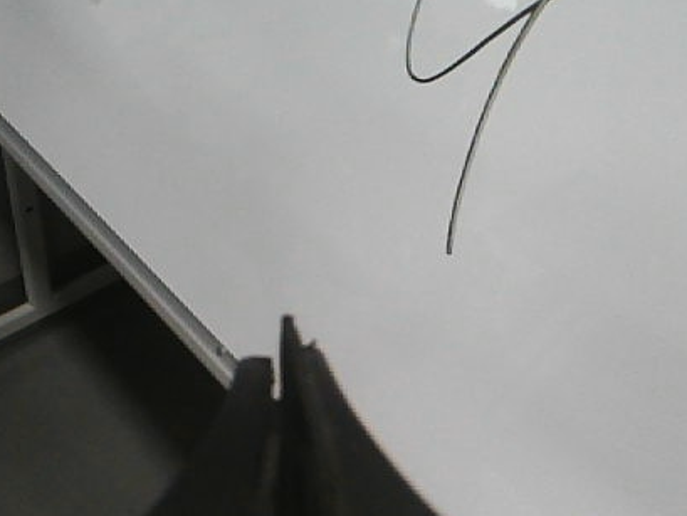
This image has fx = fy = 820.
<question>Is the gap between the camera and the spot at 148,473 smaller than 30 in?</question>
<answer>No</answer>
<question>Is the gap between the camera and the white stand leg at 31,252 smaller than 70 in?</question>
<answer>Yes</answer>
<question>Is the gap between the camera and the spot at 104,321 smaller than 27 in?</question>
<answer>No</answer>
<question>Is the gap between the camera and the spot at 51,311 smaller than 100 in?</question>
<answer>Yes</answer>
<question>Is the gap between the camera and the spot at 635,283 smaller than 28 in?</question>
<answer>Yes</answer>
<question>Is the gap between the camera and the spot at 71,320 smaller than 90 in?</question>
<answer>Yes</answer>
